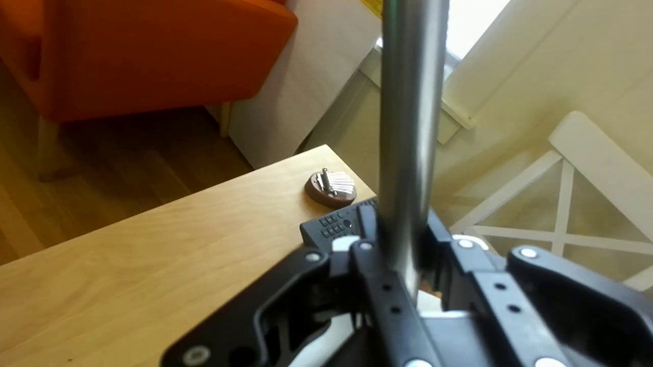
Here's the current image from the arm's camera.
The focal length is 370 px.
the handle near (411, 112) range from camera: 121 mm
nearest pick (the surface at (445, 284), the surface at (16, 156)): the surface at (445, 284)
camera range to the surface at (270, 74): 1330 mm
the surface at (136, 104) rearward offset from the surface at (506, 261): 921 mm
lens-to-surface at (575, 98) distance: 916 mm
